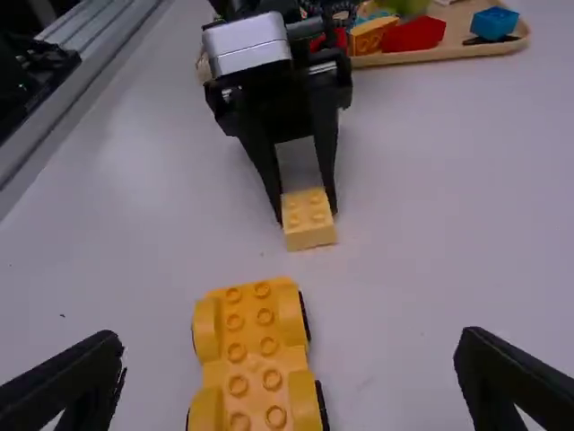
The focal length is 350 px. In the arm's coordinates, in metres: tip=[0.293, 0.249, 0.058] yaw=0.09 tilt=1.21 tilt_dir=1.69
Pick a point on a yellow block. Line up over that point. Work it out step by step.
Yellow block: pixel (308, 217)
Spot straight below the gripper: (307, 415)
Offset right in the image ≈ 0.005 m
Offset up in the image ≈ 0.119 m
Image right, in the arm's axes = (cos(yaw), sin(yaw)) = (cos(0.09), sin(0.09)) = (0.996, 0.090)
Image up, in the arm's axes = (-sin(yaw), cos(yaw)) = (-0.090, 0.996)
Move = offset right × image right + offset up × image up = 0.005 × (0.996, 0.090) + 0.119 × (-0.090, 0.996) = (-0.006, 0.119) m
New position = tip + move = (0.293, 0.249) + (-0.006, 0.119) = (0.287, 0.368) m
Distance to move = √((-0.006)² + 0.119²) = 0.119 m
Lined up already (within 0.02 m)? 0.119 ≥ 0.02, so no
